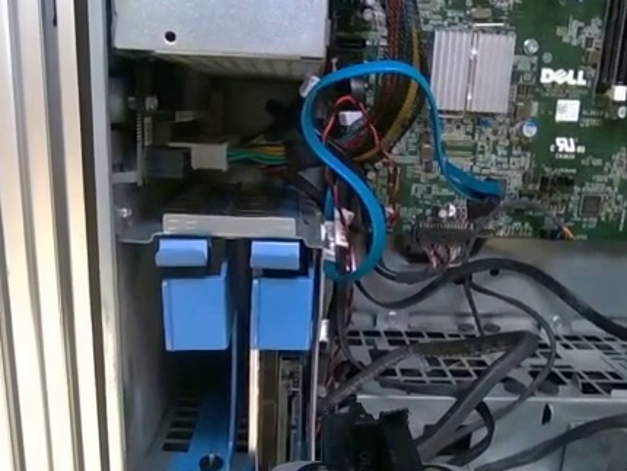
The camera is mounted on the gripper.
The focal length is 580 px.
| range offset the disk at 274,400 behind point 105,271 | 3 cm |
| depth reading for point 493,61 | 31 cm |
| point 379,388/point 576,276 farther from lens | Point 576,276 |
| point 442,78 z distance from camera | 32 cm |
| line length the disk at 274,400 to point 105,271 | 8 cm |
| which farther point 410,111 vs point 270,235 | Point 410,111 |
